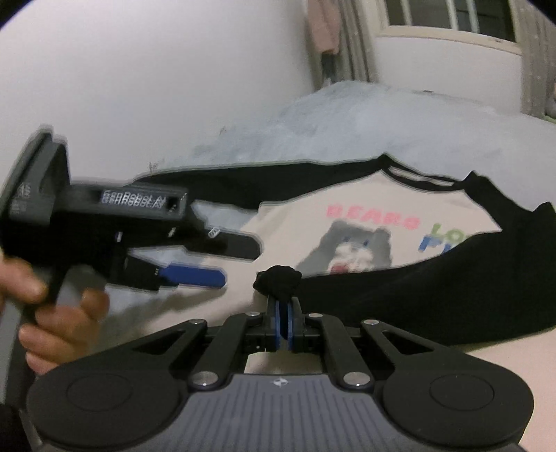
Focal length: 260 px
Prompt: Estimate the camera's range to the raglan shirt at <295, 223>. Measure in centimetres.
Response: 29.2 cm

Prompt: In this picture, how far from the camera is the point at <88, 278> in centimetres?
Response: 11.9 cm

Prompt: Which sits closer to the camera, the point at <214, 78> or the point at <298, 235>, in this frame?
Response: the point at <298, 235>

Prompt: In this picture, how far from the camera is the point at <145, 130> in centimetres?
Response: 103.1 cm

Prompt: How far does the point at <502, 214> lie from the point of view of this shot in centimetres?
Response: 22.1 cm

Prompt: Looking at this photo, what's the depth of the point at <243, 308> in centimetres?
Response: 20.9 cm

Prompt: What's the as-the-crow-flies distance from the point at <145, 130> to the raglan shirt at <295, 223> in centimetres?
Response: 111.0 cm

Prompt: Straight-line distance, the point at <298, 235> to the point at <502, 214> in centimetres?
Response: 25.0 cm

